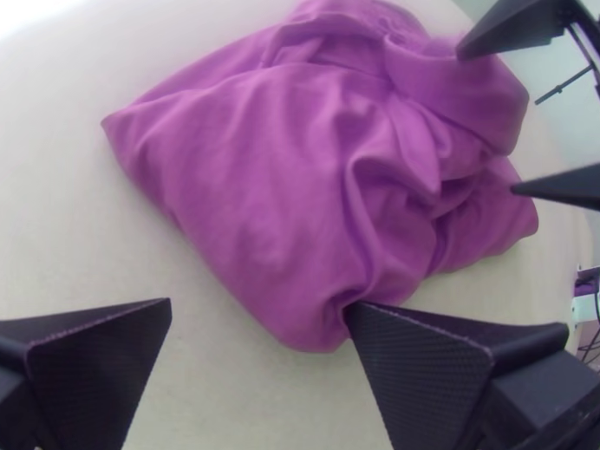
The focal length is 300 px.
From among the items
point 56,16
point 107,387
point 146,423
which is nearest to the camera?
point 107,387

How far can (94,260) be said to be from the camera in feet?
0.384

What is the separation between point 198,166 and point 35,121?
0.118 meters

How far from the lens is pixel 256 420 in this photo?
127mm

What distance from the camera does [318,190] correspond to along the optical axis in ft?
0.370

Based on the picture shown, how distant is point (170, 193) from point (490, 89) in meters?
0.183

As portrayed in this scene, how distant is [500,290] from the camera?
0.223 meters

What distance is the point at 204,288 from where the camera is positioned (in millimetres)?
135

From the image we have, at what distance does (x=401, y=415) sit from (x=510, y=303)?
236 millimetres

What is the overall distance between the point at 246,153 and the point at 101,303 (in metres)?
0.096

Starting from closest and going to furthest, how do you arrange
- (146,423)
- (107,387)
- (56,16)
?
(107,387) → (146,423) → (56,16)

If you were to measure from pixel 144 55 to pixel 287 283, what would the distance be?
16.8 centimetres

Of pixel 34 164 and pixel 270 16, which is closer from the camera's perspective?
pixel 34 164

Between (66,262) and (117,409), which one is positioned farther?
(66,262)

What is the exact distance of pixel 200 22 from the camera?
17.5cm

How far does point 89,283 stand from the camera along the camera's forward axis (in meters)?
0.114

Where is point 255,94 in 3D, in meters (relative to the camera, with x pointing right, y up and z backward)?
(-0.019, 0.059, -0.124)

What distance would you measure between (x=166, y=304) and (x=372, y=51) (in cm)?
21.1

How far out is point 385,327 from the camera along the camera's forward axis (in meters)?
0.082

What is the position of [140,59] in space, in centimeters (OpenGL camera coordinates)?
(-9.8, 10.8, -15.0)

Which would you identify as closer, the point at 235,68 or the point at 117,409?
the point at 117,409

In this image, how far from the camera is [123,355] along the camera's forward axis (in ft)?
0.215

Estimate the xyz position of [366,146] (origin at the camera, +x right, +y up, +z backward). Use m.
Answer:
(0.029, 0.033, -0.124)
